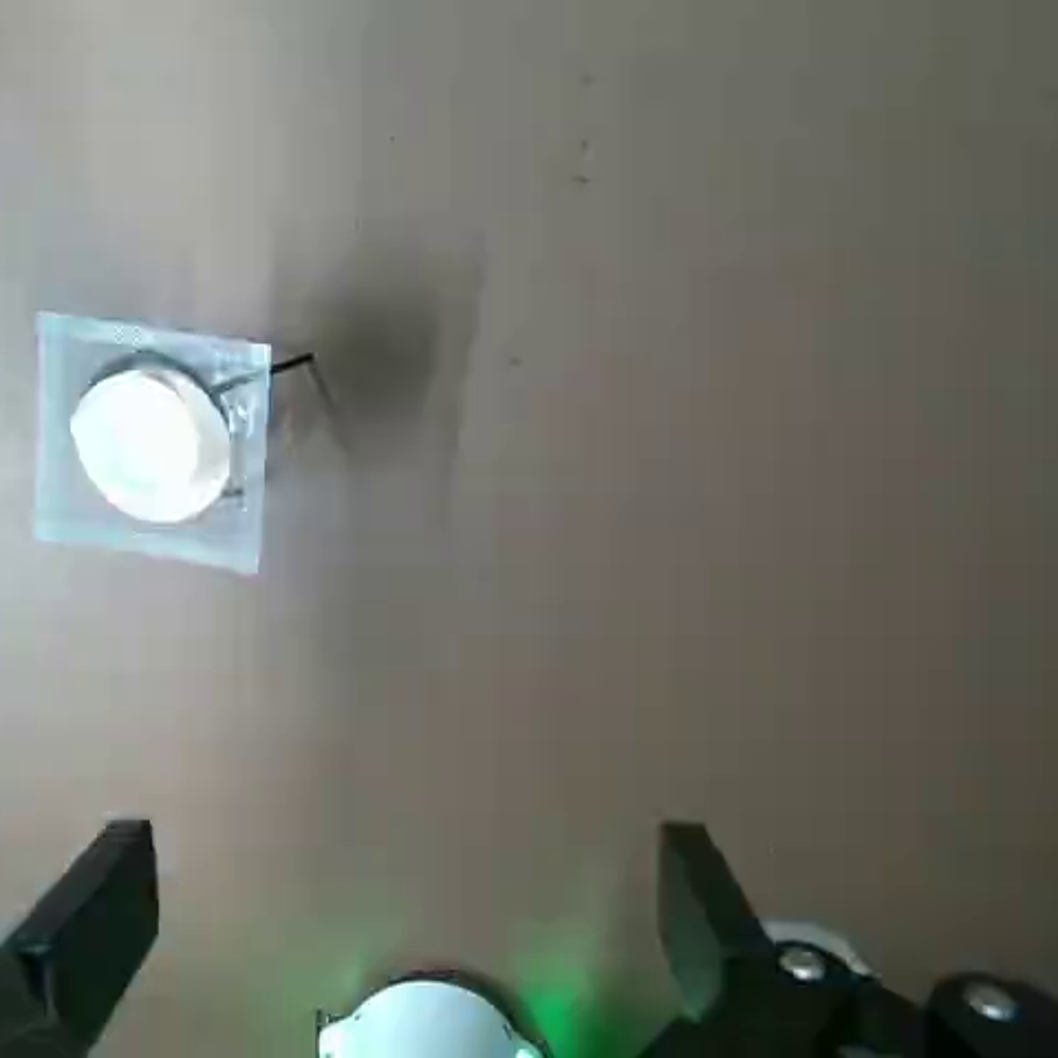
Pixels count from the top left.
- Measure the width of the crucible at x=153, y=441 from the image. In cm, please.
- Probably around 8.3 cm.
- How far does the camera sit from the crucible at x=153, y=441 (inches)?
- Estimated at 17.7 in.
